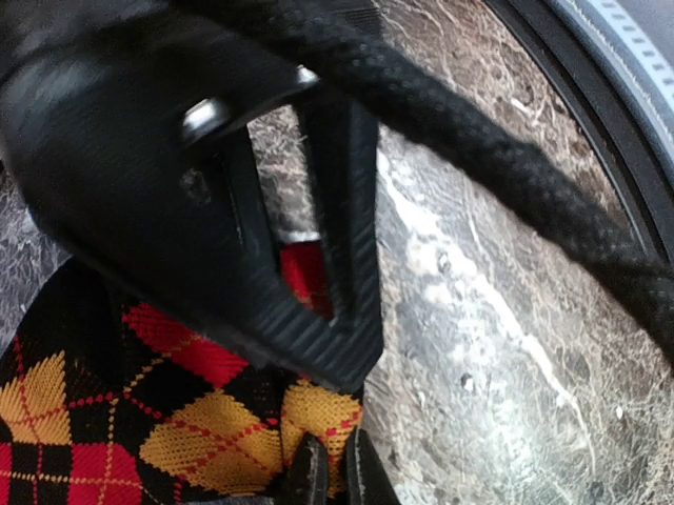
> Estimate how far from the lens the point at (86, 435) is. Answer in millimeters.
About 96 millimeters.
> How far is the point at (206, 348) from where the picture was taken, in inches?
About 4.1 inches.
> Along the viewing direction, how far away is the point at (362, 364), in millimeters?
About 76 millimeters.
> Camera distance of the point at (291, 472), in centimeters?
About 7.0 centimeters.
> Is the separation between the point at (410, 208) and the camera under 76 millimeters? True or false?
False.
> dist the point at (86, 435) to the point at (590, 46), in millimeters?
About 295 millimeters.
